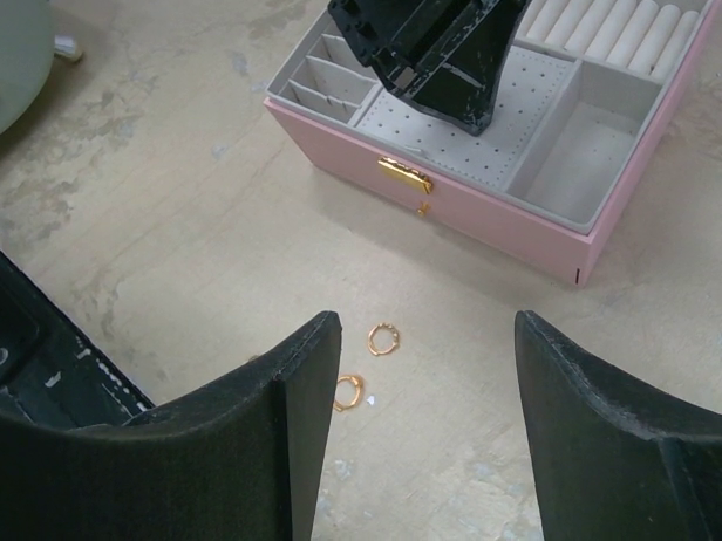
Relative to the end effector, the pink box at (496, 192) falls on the right.
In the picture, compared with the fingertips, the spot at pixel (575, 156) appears higher.
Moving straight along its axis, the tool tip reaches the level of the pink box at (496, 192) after 0.118m.
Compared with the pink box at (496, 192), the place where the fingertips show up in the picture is lower.
